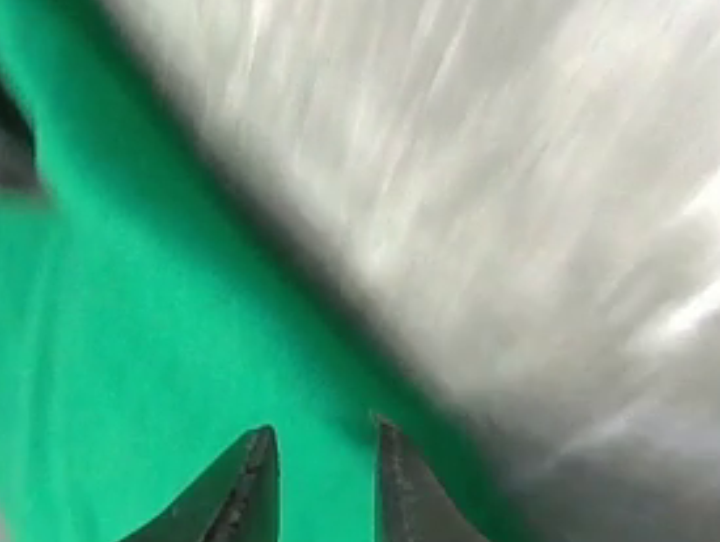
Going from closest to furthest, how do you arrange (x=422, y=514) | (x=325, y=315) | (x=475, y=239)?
(x=422, y=514) < (x=475, y=239) < (x=325, y=315)

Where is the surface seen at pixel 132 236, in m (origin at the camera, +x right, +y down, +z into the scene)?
(-0.040, -0.006, 0.184)

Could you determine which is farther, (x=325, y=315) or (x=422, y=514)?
(x=325, y=315)

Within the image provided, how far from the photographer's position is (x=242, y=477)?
12.6cm

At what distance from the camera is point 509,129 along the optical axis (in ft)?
0.391

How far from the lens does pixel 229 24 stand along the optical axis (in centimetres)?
16.2

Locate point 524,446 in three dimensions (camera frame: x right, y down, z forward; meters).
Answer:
(0.023, 0.025, 0.143)

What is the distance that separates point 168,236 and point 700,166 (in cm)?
10.5

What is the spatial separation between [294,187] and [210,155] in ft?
0.090

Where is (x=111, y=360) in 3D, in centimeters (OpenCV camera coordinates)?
(-5.5, 2.0, 22.8)

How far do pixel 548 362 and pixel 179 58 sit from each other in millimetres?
89

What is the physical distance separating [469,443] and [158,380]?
8.2 centimetres

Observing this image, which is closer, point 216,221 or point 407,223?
point 407,223

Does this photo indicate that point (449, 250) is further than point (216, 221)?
No

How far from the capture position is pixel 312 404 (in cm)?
16.8

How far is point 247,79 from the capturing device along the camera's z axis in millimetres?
164

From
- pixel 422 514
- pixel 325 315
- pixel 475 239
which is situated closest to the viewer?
pixel 422 514

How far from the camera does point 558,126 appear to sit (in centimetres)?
11.2

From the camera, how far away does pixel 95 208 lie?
0.187 meters

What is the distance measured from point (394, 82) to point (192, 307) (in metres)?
0.071

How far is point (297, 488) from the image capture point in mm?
180

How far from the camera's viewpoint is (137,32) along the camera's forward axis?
0.624 ft

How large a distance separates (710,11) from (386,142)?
0.056m
